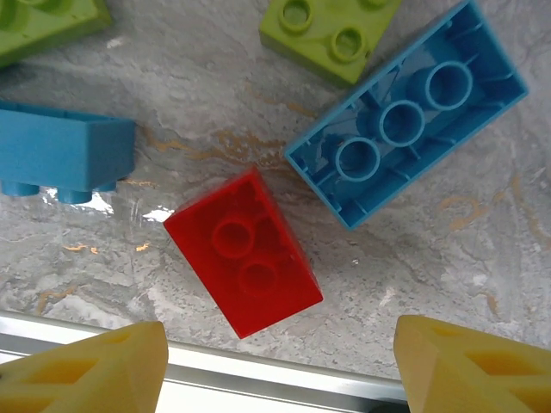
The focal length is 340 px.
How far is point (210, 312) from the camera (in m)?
0.137
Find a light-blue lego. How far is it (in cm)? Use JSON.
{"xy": [454, 81], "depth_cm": 9.8}
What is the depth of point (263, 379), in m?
0.146
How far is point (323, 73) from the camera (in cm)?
10.4
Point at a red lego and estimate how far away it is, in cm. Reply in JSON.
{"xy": [234, 236], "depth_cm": 10.8}
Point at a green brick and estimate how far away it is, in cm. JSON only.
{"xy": [331, 36], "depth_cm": 9.3}
